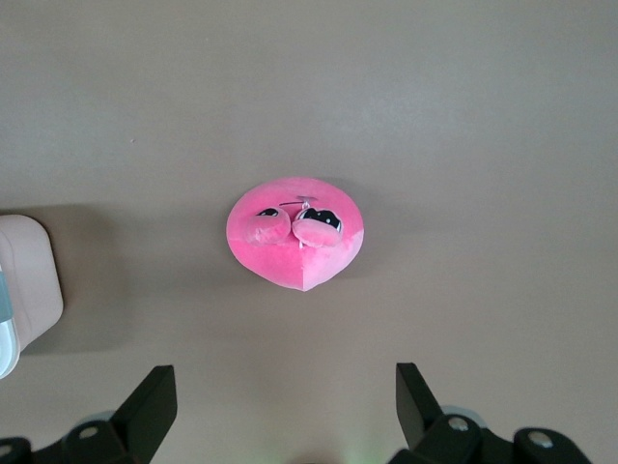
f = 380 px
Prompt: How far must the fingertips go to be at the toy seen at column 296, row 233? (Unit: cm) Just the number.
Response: 26.0

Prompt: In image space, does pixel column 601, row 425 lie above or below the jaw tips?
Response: below

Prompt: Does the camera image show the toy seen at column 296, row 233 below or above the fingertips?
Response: above

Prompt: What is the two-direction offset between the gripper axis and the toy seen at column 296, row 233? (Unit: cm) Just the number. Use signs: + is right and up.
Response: [-0.3, 3.0]

